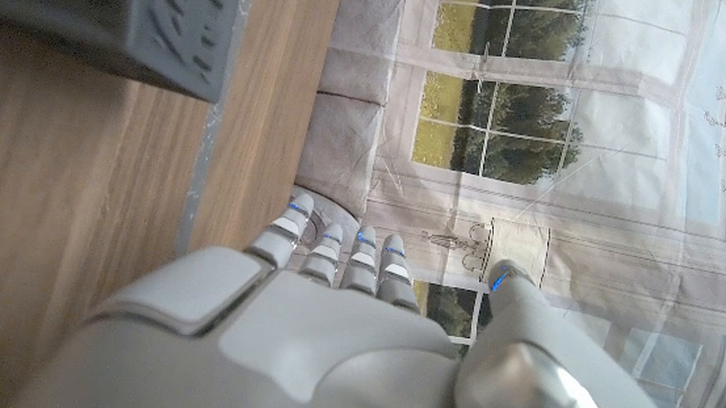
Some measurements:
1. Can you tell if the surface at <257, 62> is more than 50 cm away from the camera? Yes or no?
No
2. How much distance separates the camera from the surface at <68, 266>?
Around 15.0 cm
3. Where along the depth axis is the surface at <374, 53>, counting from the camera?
Around 53.2 cm
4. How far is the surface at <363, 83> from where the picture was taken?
Around 52.9 cm
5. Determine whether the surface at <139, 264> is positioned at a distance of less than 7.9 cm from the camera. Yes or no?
No
